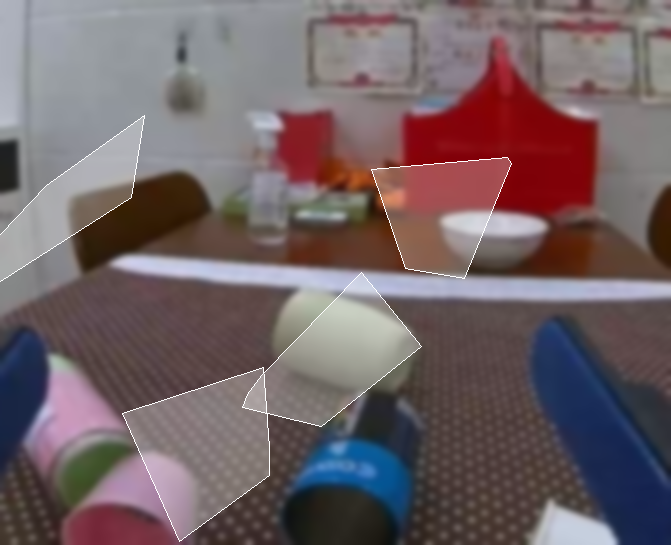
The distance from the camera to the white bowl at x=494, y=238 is 862 millimetres.
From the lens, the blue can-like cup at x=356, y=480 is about 307 millimetres away.
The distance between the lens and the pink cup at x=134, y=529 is 296 millimetres.
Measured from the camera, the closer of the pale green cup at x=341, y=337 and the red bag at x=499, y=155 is the pale green cup.
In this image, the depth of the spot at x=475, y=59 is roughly 1348 millimetres.
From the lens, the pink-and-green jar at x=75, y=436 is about 327 millimetres away.
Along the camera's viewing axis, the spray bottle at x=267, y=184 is 1007 millimetres out.
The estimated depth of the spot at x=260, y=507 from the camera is 377 millimetres.
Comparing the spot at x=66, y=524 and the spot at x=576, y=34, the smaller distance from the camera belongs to the spot at x=66, y=524.
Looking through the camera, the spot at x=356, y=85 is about 1409 millimetres away.
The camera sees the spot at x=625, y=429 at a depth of 86 millimetres.
